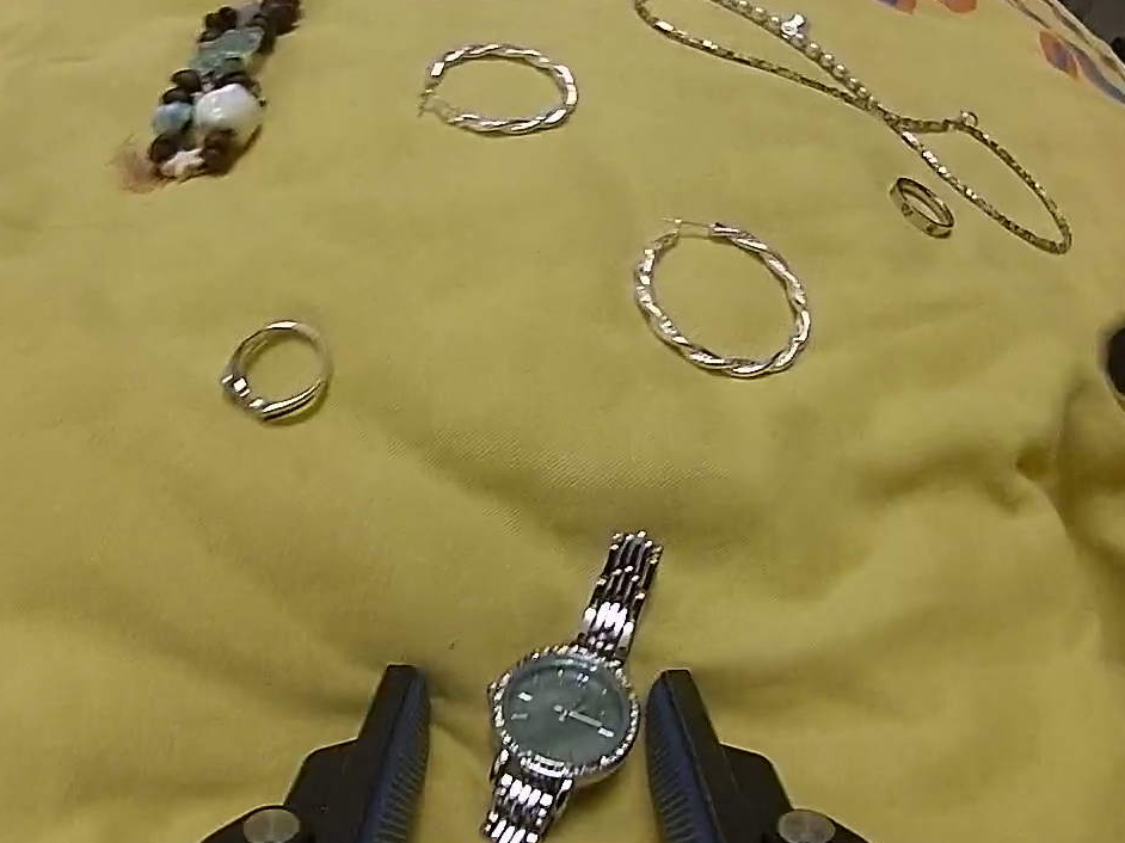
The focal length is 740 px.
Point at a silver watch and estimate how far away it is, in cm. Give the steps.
Location: (566, 720)
Edges: (527, 654), (634, 745)
Size in pixels = sqrt((634 - 527)^2 + (745 - 654)^2) = 140 px
Physical size: about 2.1 cm
Depth = focal length * physical size / size in pixels = 740 * 2.1 / 140 = 11.1 cm
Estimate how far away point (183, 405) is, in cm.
12.3
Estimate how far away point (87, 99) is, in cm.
15.7
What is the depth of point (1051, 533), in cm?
13.6
